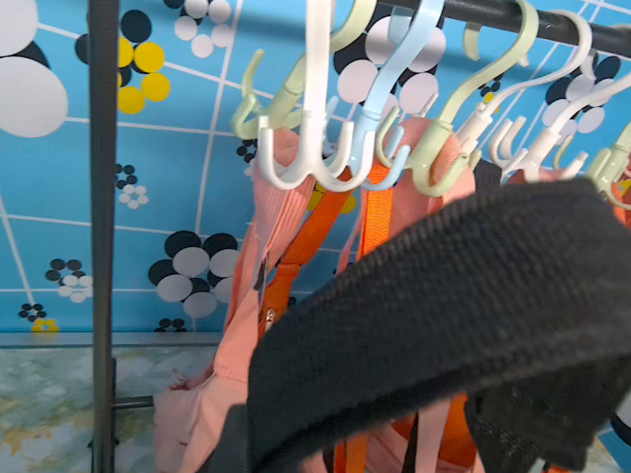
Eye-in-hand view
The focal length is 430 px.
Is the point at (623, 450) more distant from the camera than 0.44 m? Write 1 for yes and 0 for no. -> 1
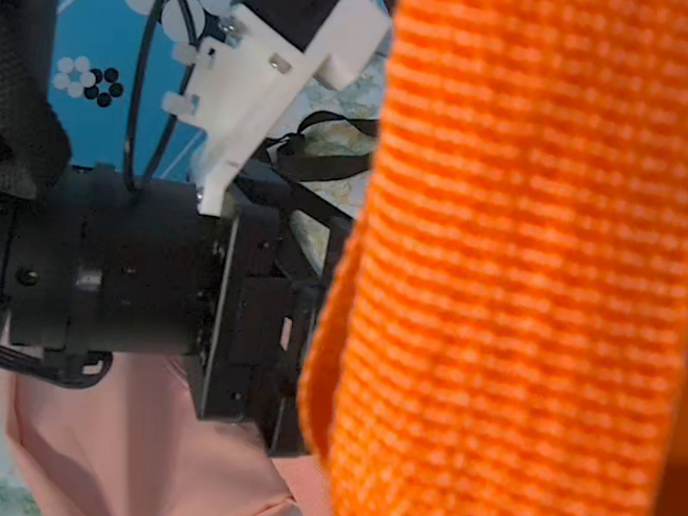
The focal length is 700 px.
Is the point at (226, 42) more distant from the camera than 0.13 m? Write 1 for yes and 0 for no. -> 1
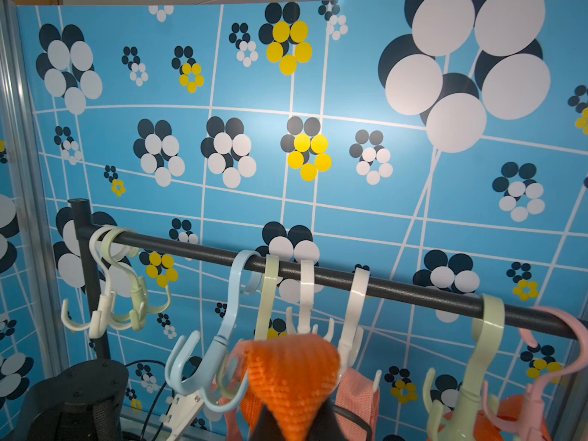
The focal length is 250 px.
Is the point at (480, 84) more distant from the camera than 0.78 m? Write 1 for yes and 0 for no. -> 0
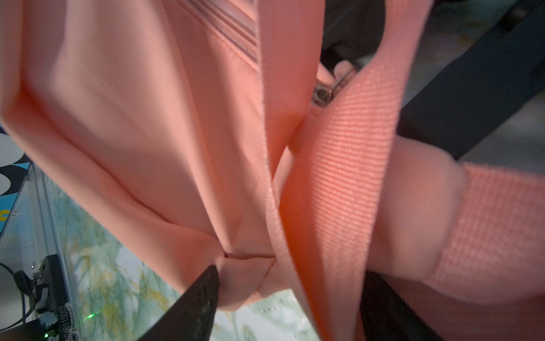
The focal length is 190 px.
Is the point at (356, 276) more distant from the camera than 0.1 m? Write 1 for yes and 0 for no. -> 0
